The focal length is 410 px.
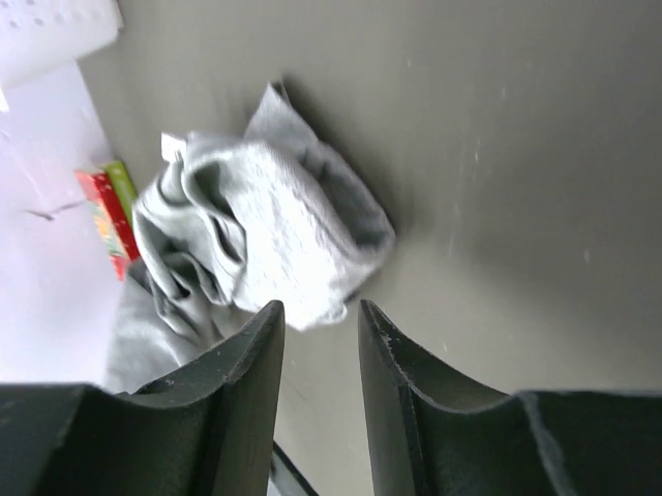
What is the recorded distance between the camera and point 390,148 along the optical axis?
0.15 m

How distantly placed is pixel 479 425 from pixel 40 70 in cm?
38.4

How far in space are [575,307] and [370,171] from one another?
0.09 metres

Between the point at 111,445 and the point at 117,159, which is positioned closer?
the point at 111,445

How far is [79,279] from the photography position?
0.72 m

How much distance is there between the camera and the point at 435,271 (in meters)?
0.16

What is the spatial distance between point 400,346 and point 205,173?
0.530ft

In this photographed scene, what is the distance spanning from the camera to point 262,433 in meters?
0.10

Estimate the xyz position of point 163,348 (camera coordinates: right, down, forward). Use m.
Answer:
(-0.132, 0.077, 0.318)

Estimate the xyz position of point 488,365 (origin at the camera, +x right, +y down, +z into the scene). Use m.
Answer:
(0.062, 0.045, 0.160)

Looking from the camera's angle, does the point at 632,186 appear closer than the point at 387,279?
Yes

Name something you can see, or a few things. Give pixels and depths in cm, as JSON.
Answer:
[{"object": "crumpled shirt", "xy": [260, 249], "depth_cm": 23.1}]

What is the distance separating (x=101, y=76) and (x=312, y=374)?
406mm

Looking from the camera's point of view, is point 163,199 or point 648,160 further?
point 163,199

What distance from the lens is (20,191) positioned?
0.61 meters

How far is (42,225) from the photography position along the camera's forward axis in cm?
64.6

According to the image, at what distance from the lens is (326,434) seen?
0.35m

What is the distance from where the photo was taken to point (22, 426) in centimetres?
3.1
